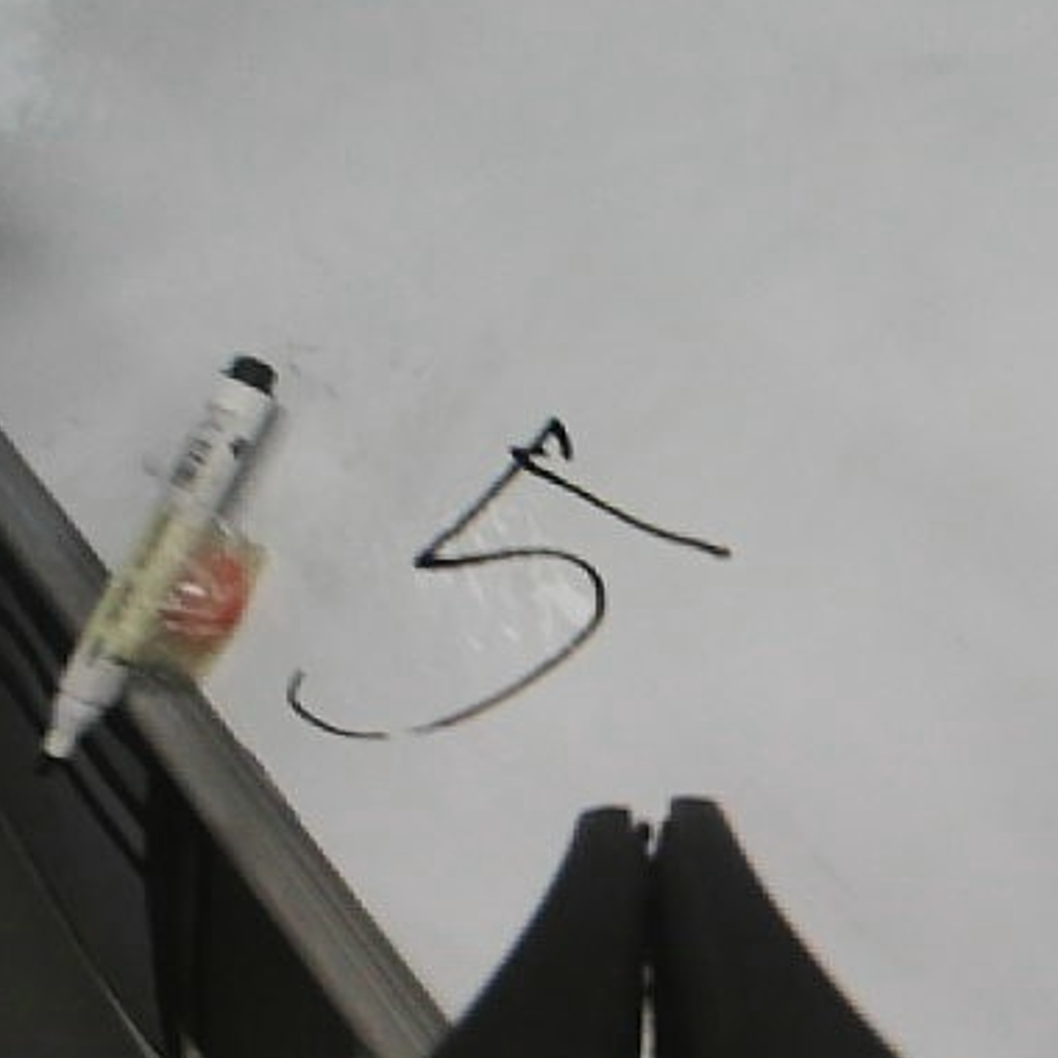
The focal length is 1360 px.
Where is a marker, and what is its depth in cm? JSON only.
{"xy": [215, 460], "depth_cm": 38.3}
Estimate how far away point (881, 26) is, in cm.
35.5
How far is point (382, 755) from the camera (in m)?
0.355
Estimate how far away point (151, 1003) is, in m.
0.671
